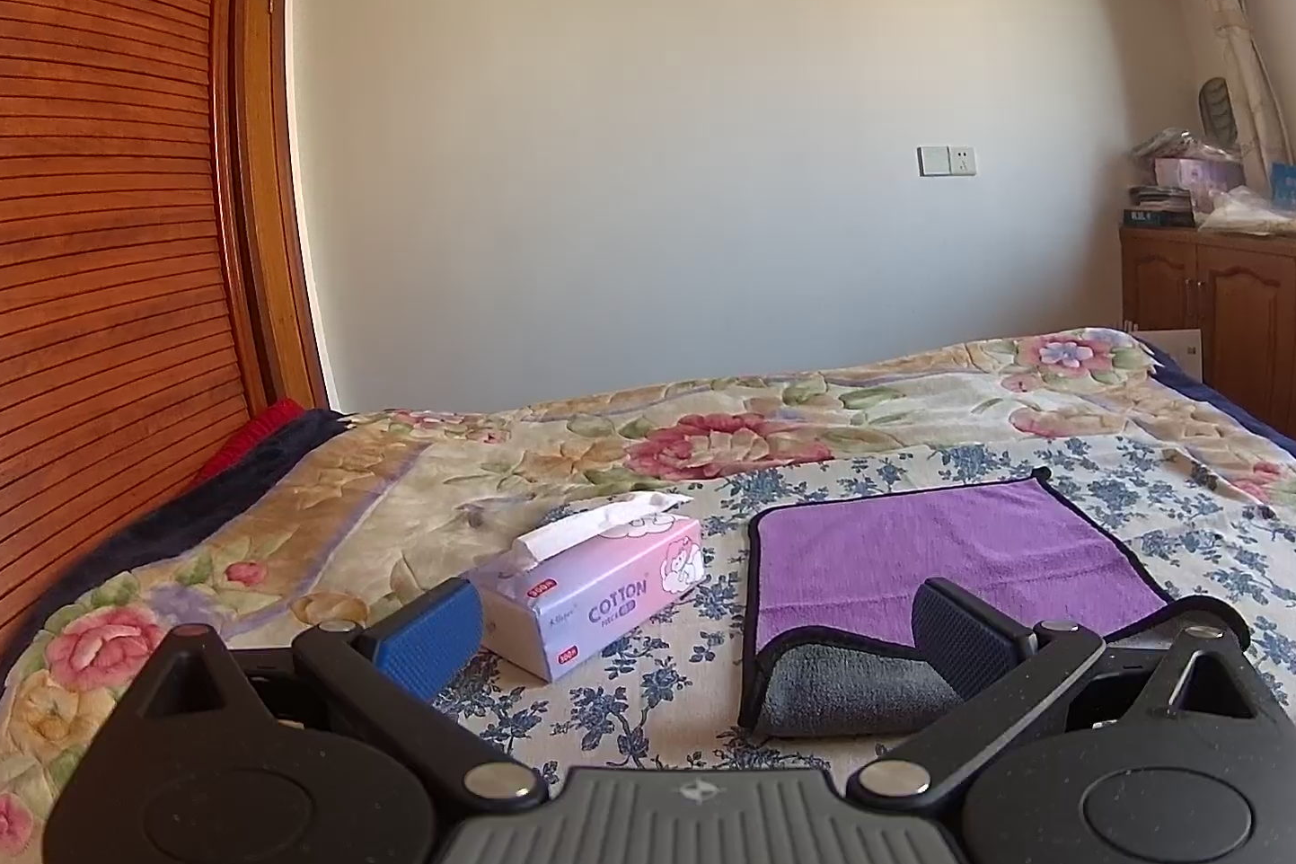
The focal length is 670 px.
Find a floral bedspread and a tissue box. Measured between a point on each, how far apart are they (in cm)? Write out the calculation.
Floral bedspread: pixel (408, 498), depth: about 73.0 cm
Tissue box: pixel (548, 615), depth: about 36.9 cm
Difference across the image: about 25.7 cm
Depth difference = 73.0 - 36.9 = 36.1 cm
Distance = sqrt(difference across the image^2 + depth difference^2) = sqrt(25.7^2 + 36.1^2) = 44.3 cm
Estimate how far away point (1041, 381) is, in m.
0.95
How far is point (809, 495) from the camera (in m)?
0.63
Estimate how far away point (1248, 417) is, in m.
0.71
